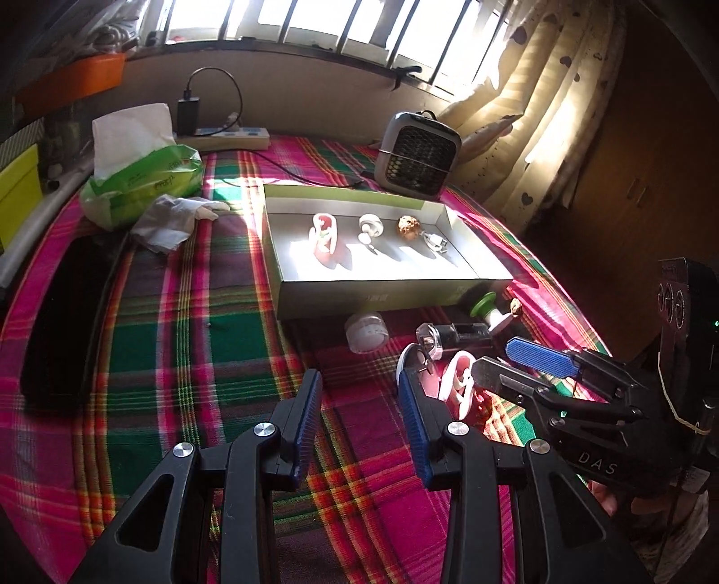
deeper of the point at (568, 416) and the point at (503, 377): point at (503, 377)
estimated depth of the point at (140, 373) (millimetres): 127
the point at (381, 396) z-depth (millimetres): 171
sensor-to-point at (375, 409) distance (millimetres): 163
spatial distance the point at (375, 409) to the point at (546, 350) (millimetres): 126
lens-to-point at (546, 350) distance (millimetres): 162
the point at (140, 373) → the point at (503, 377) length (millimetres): 213
